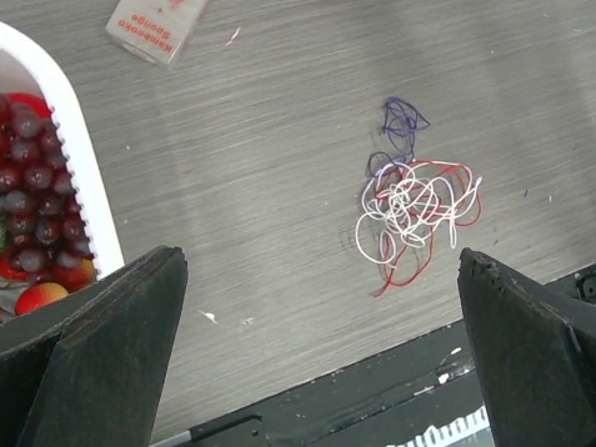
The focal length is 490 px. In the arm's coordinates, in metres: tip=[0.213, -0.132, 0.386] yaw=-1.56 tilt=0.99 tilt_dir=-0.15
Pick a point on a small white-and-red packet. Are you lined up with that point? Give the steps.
Small white-and-red packet: at (163, 3)
Spot straight below the gripper: (239, 247)
Offset right in the image ≈ -0.080 m
Offset up in the image ≈ 0.239 m
Image right, in the arm's axes = (cos(yaw), sin(yaw)) = (cos(-1.56), sin(-1.56)) = (0.011, -1.000)
Image up, in the arm's axes = (-sin(yaw), cos(yaw)) = (1.000, 0.011)
Move = offset right * image right + offset up * image up = -0.080 * (0.011, -1.000) + 0.239 * (1.000, 0.011) = (0.238, 0.083) m
Goal = tip + move = (0.213, -0.132) + (0.238, 0.083) = (0.451, -0.049) m
Length of the move = sqrt(0.238^2 + 0.083^2) = 0.252 m
Lined up (within 0.02 m)? 0.252 >= 0.02, so no
